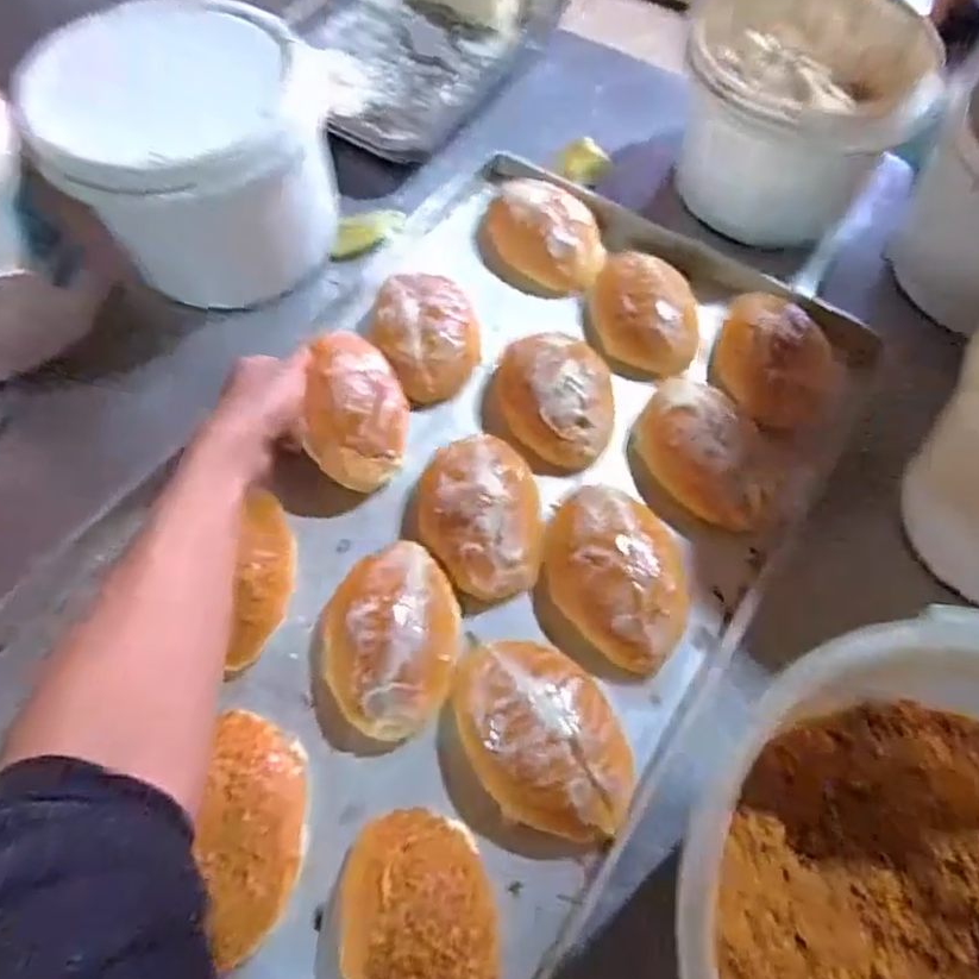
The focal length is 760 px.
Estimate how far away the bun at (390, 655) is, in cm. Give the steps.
Endpoints: (394, 542), (392, 745)
Real size ~ 14.4 cm
Size in the image = sqrt((394 - 392)**2 + (745 - 542)**2) = 203 px
Distance = focal length * real size / size in the image = 760 * 14.4 / 203 = 53.9 cm
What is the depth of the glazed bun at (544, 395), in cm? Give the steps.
Endpoints: (555, 332), (555, 472)
Real size ~ 11.9 cm
Size in the image = 472 - 332 = 140 px
Distance = focal length * real size / size in the image = 760 * 11.9 / 140 = 64.6 cm
